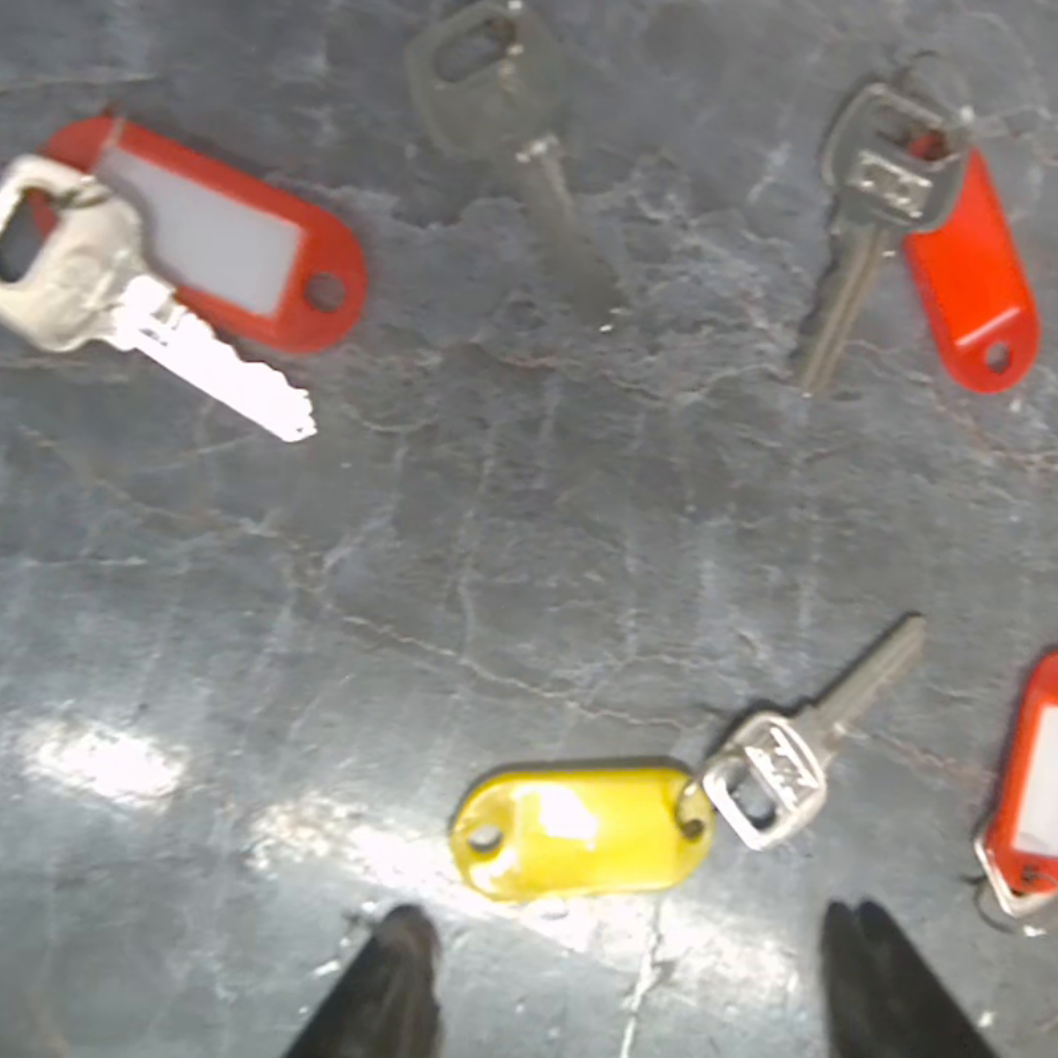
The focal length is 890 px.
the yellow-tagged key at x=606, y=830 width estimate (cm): 2
